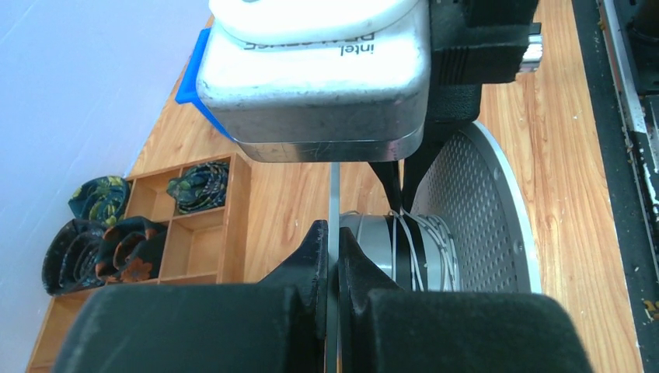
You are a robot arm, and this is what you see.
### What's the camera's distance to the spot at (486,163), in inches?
approx. 5.4 in

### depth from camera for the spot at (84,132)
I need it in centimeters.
approx. 52.7 cm

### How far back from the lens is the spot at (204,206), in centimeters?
approx. 44.6 cm

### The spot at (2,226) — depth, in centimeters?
approx. 43.6 cm

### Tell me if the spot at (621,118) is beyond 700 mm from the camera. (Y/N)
N

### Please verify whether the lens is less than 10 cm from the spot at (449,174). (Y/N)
N

